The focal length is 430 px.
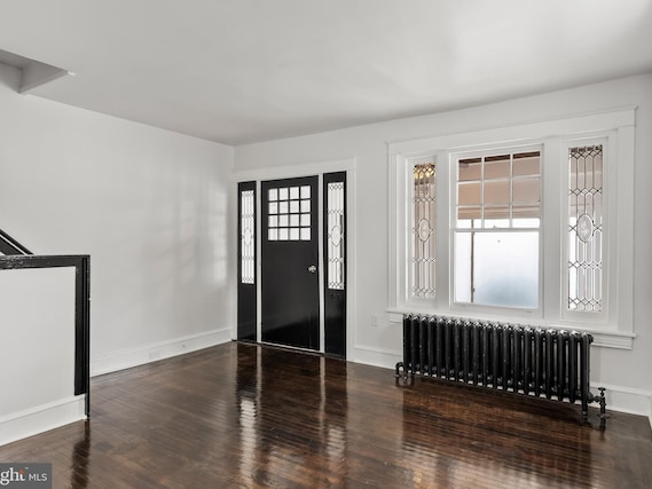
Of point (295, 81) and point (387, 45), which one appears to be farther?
point (295, 81)

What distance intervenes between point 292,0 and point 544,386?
11.4 ft

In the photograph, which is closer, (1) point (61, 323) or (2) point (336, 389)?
(1) point (61, 323)

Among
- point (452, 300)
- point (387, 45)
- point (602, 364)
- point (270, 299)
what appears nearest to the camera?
point (387, 45)

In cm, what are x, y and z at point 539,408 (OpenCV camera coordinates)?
(180, 138, 357)

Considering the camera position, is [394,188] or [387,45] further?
[394,188]

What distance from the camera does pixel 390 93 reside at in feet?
12.6

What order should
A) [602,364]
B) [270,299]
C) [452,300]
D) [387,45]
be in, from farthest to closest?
[270,299], [452,300], [602,364], [387,45]

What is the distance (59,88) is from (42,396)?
8.59 ft

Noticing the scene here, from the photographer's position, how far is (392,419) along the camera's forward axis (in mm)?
3360

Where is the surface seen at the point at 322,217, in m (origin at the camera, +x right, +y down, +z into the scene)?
(-0.04, -0.34, 5.36)

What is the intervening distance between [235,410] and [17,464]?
4.70 feet

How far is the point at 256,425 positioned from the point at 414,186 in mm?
2924

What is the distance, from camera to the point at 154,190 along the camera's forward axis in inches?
204

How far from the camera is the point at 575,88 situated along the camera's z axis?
3680 mm

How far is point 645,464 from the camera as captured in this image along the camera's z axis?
2.66 metres

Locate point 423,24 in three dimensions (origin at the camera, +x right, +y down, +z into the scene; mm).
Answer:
(600, -1354, 2625)

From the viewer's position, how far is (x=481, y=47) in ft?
9.59

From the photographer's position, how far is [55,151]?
4.30 meters

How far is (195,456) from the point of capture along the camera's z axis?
111 inches

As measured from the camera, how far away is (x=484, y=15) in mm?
2509

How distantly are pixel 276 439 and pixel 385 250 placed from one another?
2.46m

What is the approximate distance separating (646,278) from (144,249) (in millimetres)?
4993
